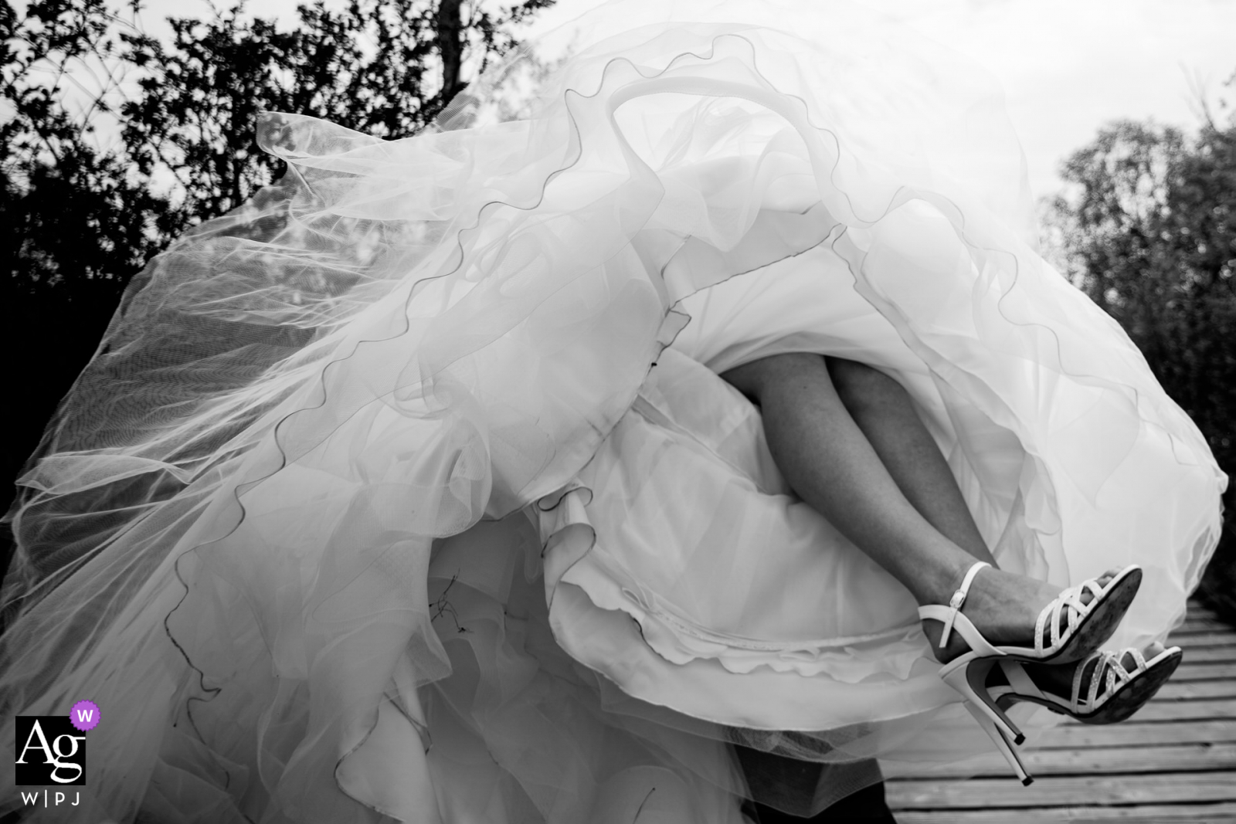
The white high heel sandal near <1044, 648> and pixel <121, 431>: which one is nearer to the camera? Pretty sure it's the white high heel sandal near <1044, 648>.
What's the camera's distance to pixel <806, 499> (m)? Looks like 1.357 m.
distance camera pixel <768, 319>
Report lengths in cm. 148.3 cm or so.
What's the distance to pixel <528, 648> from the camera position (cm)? It's roughly 131.9 cm from the lens.
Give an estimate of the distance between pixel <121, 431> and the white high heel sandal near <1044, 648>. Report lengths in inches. The distance is about 40.8 in.
